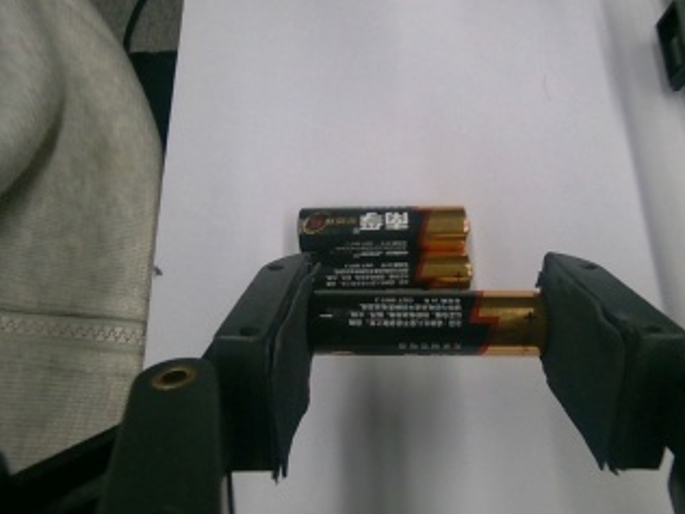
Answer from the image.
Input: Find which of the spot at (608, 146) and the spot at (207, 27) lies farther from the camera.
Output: spot at (207, 27)
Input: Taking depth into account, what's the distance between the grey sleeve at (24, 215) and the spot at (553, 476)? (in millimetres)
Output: 195
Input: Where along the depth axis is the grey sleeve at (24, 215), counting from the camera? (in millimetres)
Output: 178
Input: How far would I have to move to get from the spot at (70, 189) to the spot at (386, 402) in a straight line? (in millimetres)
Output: 148
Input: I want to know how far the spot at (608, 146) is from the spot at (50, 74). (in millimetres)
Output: 210
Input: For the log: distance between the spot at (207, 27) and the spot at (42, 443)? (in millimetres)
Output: 154
